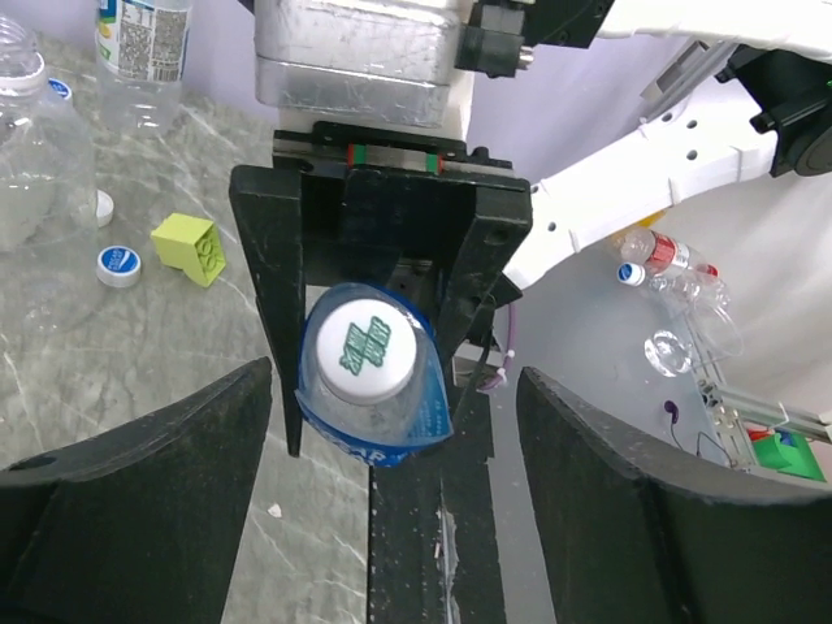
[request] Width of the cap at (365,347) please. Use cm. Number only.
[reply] 2.9
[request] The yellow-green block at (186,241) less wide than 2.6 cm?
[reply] No.
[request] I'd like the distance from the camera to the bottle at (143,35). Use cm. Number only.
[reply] 39.8
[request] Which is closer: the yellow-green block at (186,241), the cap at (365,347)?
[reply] cap
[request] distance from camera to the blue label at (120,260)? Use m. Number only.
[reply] 0.392
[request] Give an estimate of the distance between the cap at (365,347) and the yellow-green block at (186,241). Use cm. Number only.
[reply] 30.7
